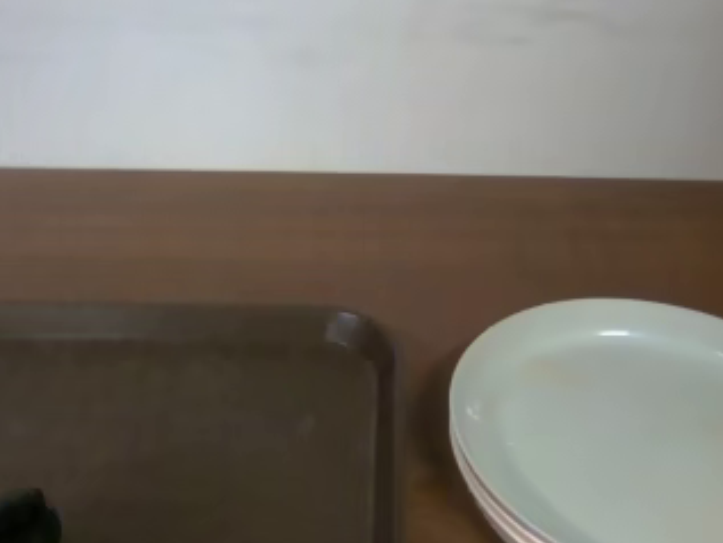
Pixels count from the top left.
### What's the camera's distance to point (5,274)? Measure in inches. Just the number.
19.3

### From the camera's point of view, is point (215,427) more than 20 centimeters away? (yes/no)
Yes

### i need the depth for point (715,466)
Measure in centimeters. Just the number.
32.5

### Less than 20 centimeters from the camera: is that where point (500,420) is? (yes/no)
No

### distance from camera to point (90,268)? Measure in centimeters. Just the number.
49.4

